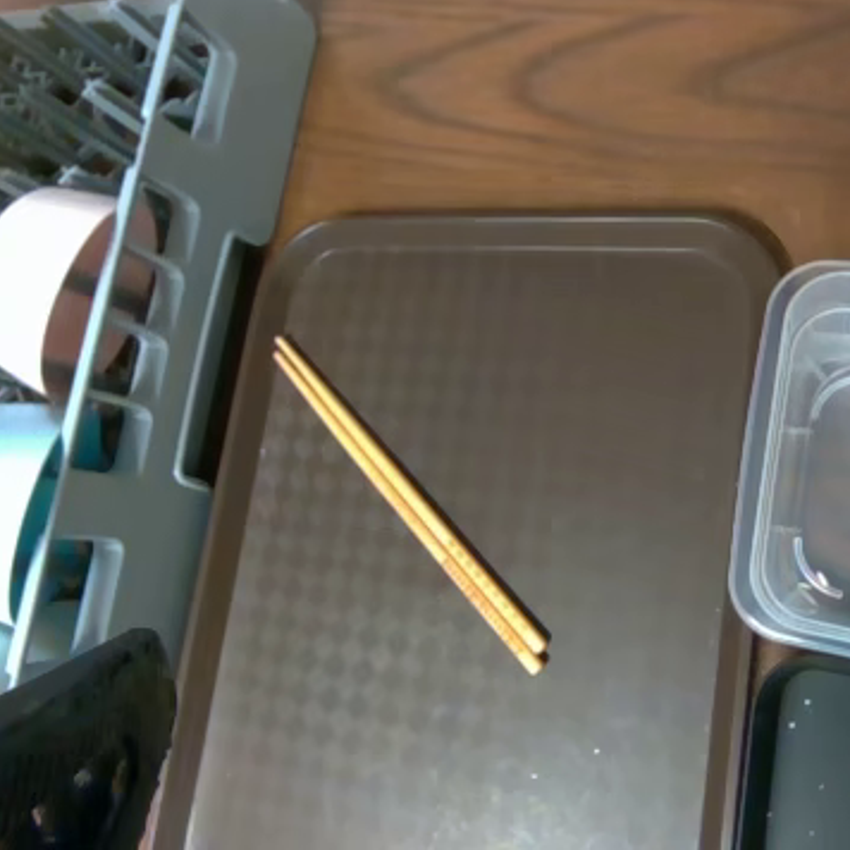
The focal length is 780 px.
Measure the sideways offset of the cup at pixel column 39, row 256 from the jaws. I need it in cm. 24.3 left
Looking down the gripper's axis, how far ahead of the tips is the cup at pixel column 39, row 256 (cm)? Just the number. 29.1
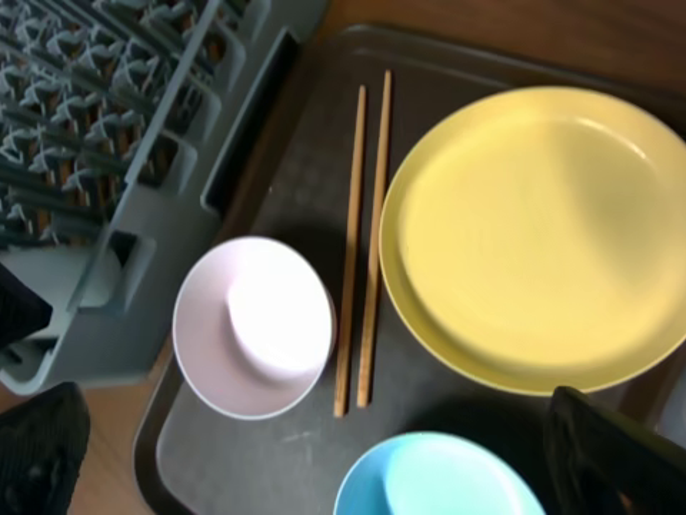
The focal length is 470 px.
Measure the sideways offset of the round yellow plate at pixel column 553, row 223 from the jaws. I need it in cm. 15.2 right
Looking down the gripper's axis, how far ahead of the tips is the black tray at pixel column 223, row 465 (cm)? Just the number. 18.4
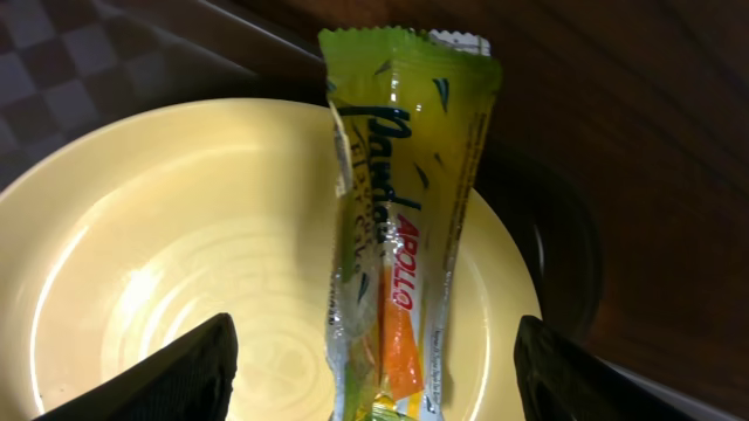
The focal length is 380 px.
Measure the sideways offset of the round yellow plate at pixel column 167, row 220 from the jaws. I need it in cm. 6.6 left
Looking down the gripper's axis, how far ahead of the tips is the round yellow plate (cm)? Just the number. 3.8
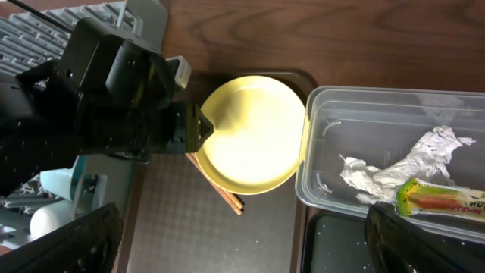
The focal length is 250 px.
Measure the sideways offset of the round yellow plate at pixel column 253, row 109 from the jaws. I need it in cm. 1.9 right
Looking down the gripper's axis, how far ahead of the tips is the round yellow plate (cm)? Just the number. 31.3
